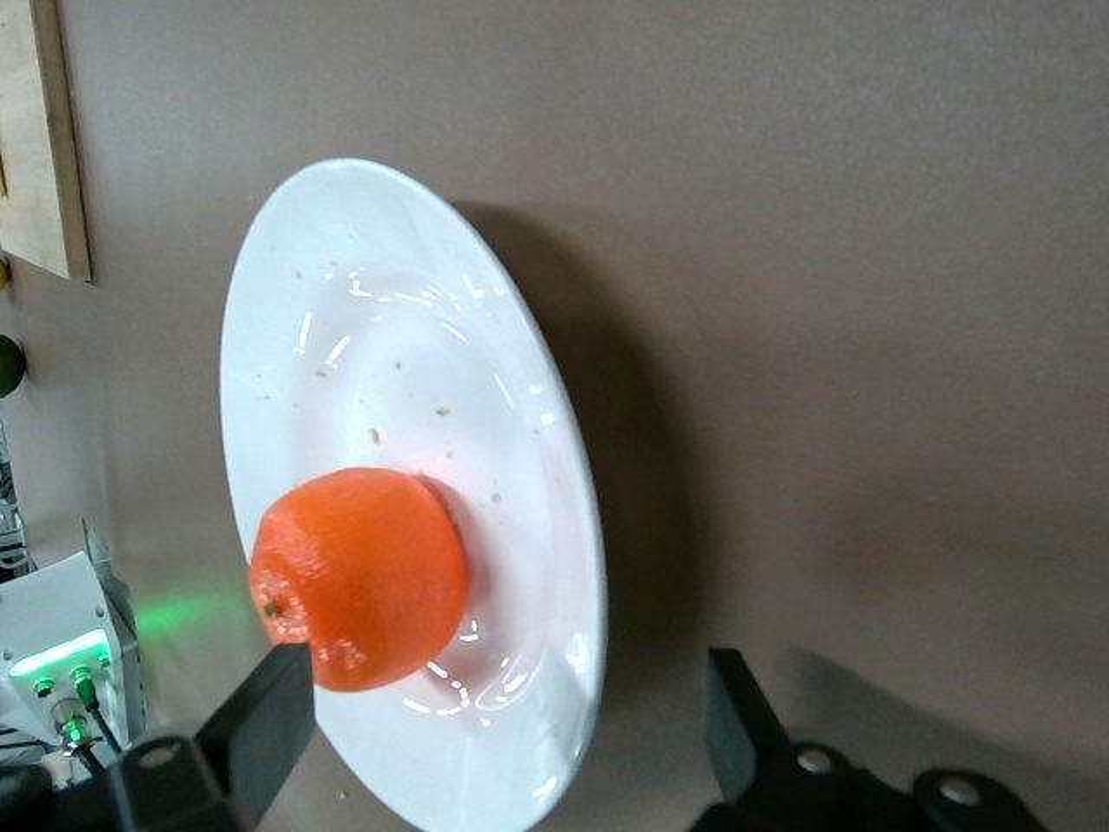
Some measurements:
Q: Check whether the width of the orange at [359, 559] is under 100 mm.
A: Yes
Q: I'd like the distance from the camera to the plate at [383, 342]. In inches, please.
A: 9.9
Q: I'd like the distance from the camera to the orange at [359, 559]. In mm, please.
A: 210
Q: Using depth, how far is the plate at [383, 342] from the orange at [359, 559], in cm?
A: 8.3
